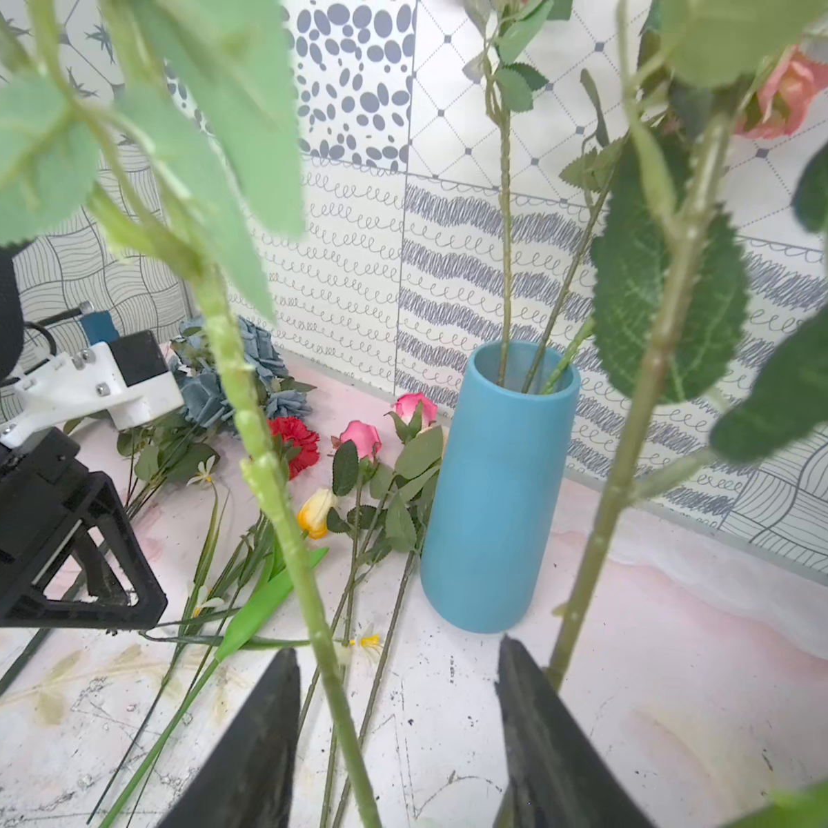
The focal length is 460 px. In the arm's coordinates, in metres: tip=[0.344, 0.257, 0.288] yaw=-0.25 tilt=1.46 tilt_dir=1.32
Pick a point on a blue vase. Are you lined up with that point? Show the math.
Blue vase: pixel (495, 494)
Spot straight below the gripper: below the image
Error right in the image ≈ 0.070 m
Error up in the image ≈ 0.173 m
Image right, in the arm's axes = (cos(yaw), sin(yaw)) = (cos(-0.25), sin(-0.25)) = (0.969, -0.247)
Image up, in the arm's axes = (-sin(yaw), cos(yaw)) = (0.247, 0.969)
Move = error right * image right + error up * image up = 0.070 * (0.969, -0.247) + 0.173 * (0.247, 0.969) = (0.111, 0.150) m
Goal = tip + move = (0.344, 0.257) + (0.111, 0.150) = (0.455, 0.407) m
Length of the move = sqrt(0.111^2 + 0.150^2) = 0.187 m
Lined up (within 0.02 m)? 0.187 >= 0.02, so no
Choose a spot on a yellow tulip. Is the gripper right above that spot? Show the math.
Yellow tulip: pixel (317, 512)
Spot straight below the gripper: below the image
Error right in the image ≈ -0.061 m
Error up in the image ≈ 0.255 m
Image right, in the arm's axes = (cos(yaw), sin(yaw)) = (cos(-0.25), sin(-0.25)) = (0.969, -0.247)
Image up, in the arm's axes = (-sin(yaw), cos(yaw)) = (0.247, 0.969)
Move = error right * image right + error up * image up = -0.061 * (0.969, -0.247) + 0.255 * (0.247, 0.969) = (0.004, 0.262) m
Goal = tip + move = (0.344, 0.257) + (0.004, 0.262) = (0.348, 0.519) m
Length of the move = sqrt(0.004^2 + 0.262^2) = 0.262 m
Lined up (within 0.02 m)? 0.262 >= 0.02, so no
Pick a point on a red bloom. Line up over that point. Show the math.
Red bloom: pixel (295, 435)
Spot straight below the gripper: below the image
Error right in the image ≈ -0.096 m
Error up in the image ≈ 0.339 m
Image right, in the arm's axes = (cos(yaw), sin(yaw)) = (cos(-0.25), sin(-0.25)) = (0.969, -0.247)
Image up, in the arm's axes = (-sin(yaw), cos(yaw)) = (0.247, 0.969)
Move = error right * image right + error up * image up = -0.096 * (0.969, -0.247) + 0.339 * (0.247, 0.969) = (-0.009, 0.352) m
Goal = tip + move = (0.344, 0.257) + (-0.009, 0.352) = (0.335, 0.609) m
Length of the move = sqrt((-0.009)^2 + 0.352^2) = 0.352 m
Already lined up (within 0.02 m)? 0.352 >= 0.02, so no
